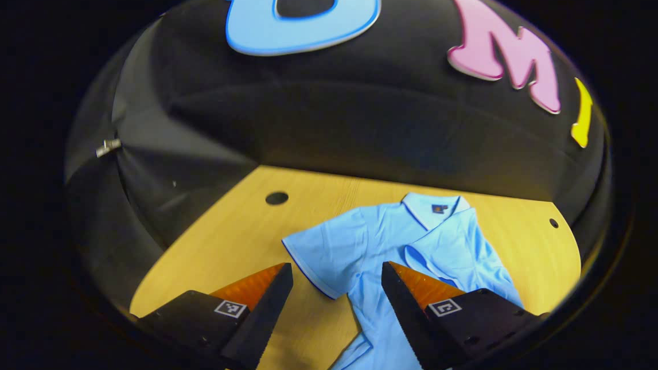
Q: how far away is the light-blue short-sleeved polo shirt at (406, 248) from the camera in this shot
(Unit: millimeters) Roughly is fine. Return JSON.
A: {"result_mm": 269}
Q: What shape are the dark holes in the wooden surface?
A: Round
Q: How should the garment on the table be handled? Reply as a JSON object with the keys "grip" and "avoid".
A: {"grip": "pinch the fabric gently and lift it slowly", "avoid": "pulling hard or stretching the collar"}
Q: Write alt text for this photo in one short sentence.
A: A gripper's two fingers reach over a garment lying on a wooden surface, with colourful letters on a black backdrop.
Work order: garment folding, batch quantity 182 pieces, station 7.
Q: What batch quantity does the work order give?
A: The batch quantity is 182 pieces.
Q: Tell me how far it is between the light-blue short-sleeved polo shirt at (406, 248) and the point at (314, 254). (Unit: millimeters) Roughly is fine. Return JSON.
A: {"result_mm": 151}
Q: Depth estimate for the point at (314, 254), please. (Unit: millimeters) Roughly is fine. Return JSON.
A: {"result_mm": 275}
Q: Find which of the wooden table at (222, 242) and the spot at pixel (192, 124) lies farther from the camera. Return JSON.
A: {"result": "spot at pixel (192, 124)"}
